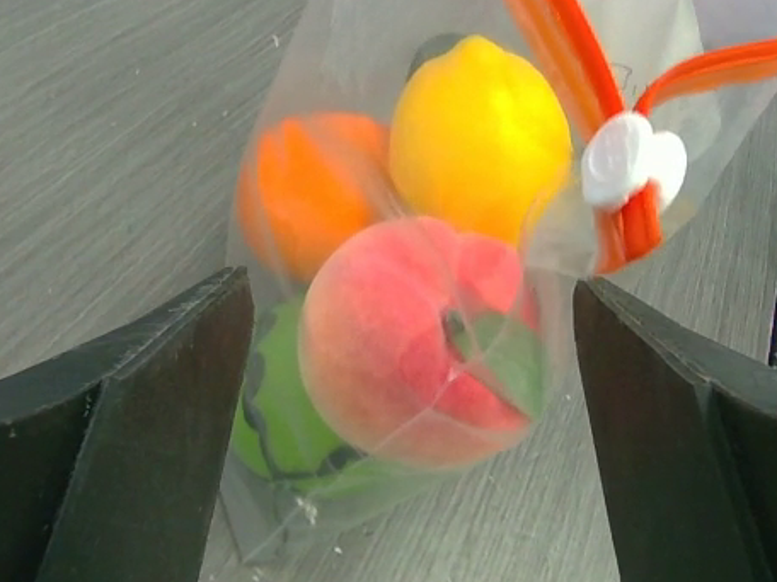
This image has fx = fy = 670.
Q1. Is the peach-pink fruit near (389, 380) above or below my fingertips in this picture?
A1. below

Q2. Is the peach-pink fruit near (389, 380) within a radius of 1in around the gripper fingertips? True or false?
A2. false

